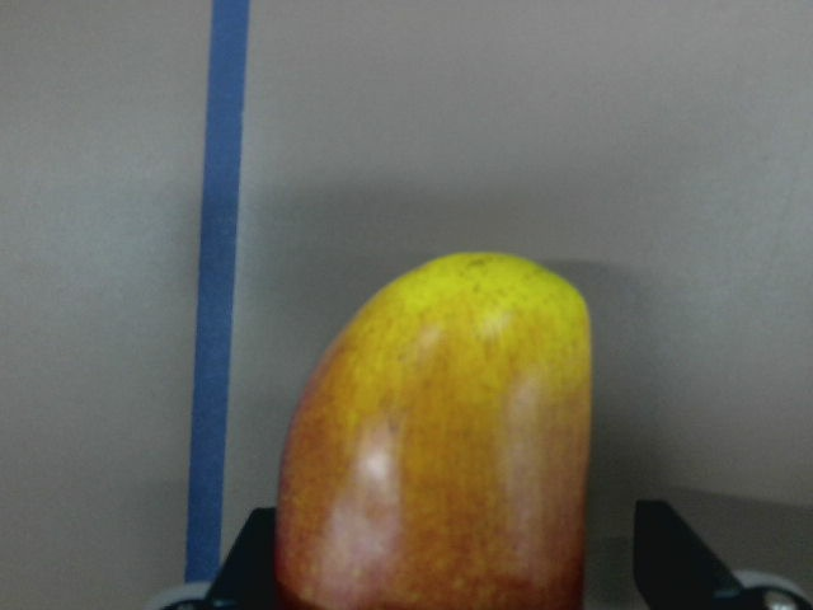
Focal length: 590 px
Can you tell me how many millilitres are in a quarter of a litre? There are 250 millilitres in a quarter of a litre.
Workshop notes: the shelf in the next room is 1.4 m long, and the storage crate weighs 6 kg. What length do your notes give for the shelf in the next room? The shelf in the next room is 1.4 m long.
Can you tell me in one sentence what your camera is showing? A yellow and reddish-orange fruit that looks like a mango sits on a plain grey surface, near a blue strip.
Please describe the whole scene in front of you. A shiny mango-like fruit, yellow at the top and reddish-orange lower down, is on a grey surface and runs off the bottom of the view. A straight blue strip runs up the left side. The dark tips of my gripper show at the bottom, on either side of the fruit.
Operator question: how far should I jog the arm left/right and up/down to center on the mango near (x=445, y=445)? Left by 1 centimetre / up by 4 centimetres.
